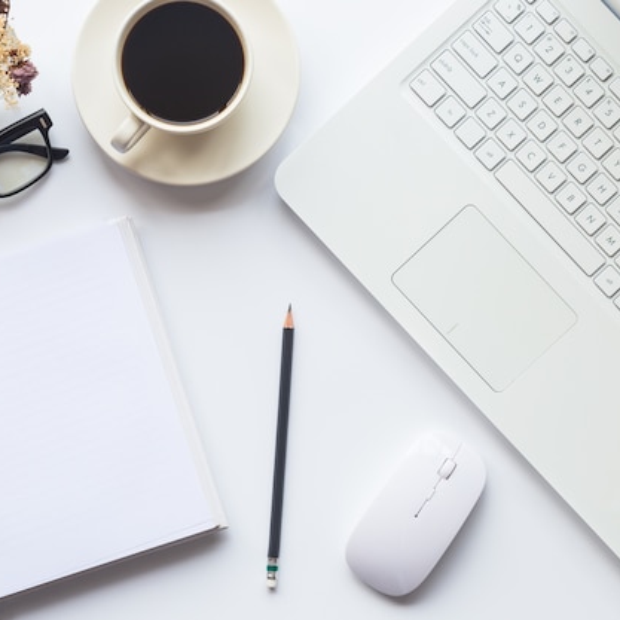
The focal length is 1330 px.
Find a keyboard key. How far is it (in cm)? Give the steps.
Pixel: (549, 217)
Edges: (501, 167), (596, 271)
Size in pixels = √((596 - 501)² + (271 - 167)²) = 141 px
Physical size ≈ 9.0 cm
Distance from the camera = focal length × physical size / size in pixels = 1330 × 9.0 / 141 = 84.9 cm
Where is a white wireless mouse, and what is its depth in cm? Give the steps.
Pixel: (417, 515)
Edges: (369, 585), (464, 443)
Size in pixels = √((464 - 369)² + (585 - 443)²) = 171 px
Physical size ≈ 11.1 cm
Distance from the camera = focal length × physical size / size in pixels = 1330 × 11.1 / 171 = 86.3 cm
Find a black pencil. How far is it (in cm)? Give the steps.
Pixel: (280, 458)
Edges: (271, 586), (289, 307)
Size in pixels = √((289 - 271)² + (586 - 307)²) = 280 px
Physical size ≈ 18.5 cm
Distance from the camera = focal length × physical size / size in pixels = 1330 × 18.5 / 280 = 87.9 cm
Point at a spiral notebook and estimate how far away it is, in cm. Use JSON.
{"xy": [36, 415], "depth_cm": 86.8}
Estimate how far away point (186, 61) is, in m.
0.81
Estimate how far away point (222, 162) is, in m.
0.85
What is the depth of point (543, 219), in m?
0.85
